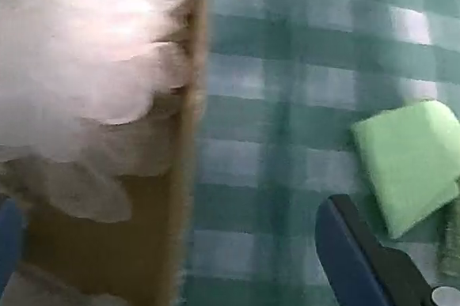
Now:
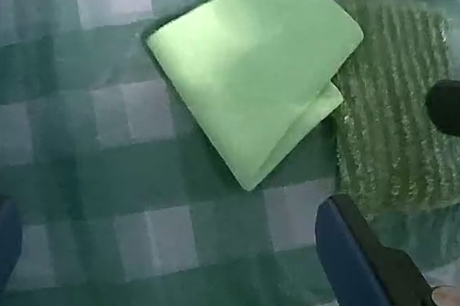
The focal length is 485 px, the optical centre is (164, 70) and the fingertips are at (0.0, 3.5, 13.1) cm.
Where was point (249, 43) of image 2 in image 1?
[412, 142]
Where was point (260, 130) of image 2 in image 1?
[409, 201]
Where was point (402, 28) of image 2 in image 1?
out of view
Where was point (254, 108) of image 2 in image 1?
[408, 186]
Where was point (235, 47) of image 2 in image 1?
[404, 143]
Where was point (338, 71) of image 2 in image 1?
[459, 175]
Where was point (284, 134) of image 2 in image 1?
[422, 207]
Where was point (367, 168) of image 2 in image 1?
out of view
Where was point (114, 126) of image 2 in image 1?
[318, 176]
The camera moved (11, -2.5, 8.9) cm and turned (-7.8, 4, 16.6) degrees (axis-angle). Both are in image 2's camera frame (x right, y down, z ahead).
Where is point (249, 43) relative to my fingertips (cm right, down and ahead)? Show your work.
Match in image 1: (412, 142)
Lens distortion: too large to triangulate
Depth: about 21.4 cm
Right of the camera = (x - centre x) * depth / focal length = (249 - 164) * 21.4 / 485 = 3.8 cm
Down from the camera = (y - centre y) * depth / focal length = (43 - 70) * 21.4 / 485 = -1.2 cm
From the fingertips = (right, down, depth) - fingertips = (3.8, -1.2, 21.4) - (0.0, 3.5, 13.1) = (3.8, -4.7, 8.3) cm
Between the fingers? no
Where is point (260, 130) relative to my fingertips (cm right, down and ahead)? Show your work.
Match in image 1: (409, 201)
Lens distortion: too large to triangulate
Depth: about 20.2 cm
Right of the camera = (x - centre x) * depth / focal length = (260 - 164) * 20.2 / 485 = 4.0 cm
Down from the camera = (y - centre y) * depth / focal length = (130 - 70) * 20.2 / 485 = 2.5 cm
From the fingertips = (right, down, depth) - fingertips = (4.0, 2.5, 20.2) - (0.0, 3.5, 13.1) = (4.0, -1.0, 7.1) cm
Between the fingers? no
